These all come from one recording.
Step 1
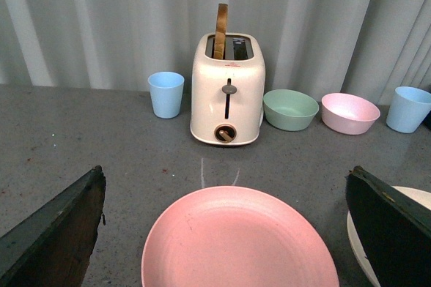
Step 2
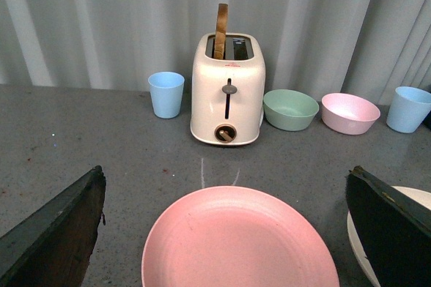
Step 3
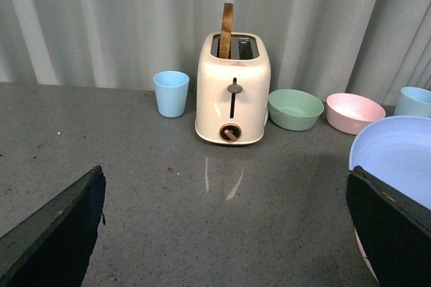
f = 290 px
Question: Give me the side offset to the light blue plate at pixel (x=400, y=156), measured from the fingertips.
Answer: right 25.7 cm

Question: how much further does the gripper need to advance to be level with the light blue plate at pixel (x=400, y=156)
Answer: 22.5 cm

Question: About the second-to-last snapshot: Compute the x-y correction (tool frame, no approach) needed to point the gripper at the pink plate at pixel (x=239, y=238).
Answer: right 4.8 cm and down 27.5 cm

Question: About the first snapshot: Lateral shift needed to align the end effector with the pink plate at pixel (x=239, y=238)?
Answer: right 4.7 cm

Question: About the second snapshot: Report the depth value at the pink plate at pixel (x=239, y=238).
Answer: 39.7 cm

